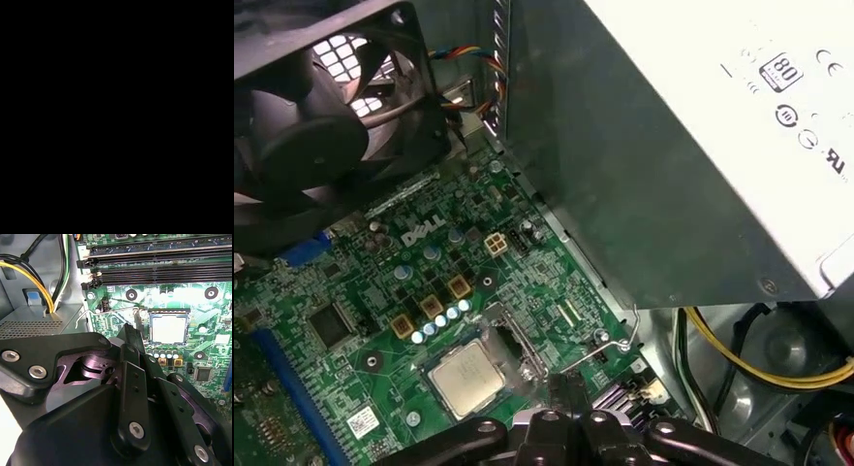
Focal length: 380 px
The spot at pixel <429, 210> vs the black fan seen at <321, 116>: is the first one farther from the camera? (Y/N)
Y
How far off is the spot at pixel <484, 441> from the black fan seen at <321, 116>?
10.7 cm
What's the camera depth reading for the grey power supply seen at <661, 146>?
11.1 cm
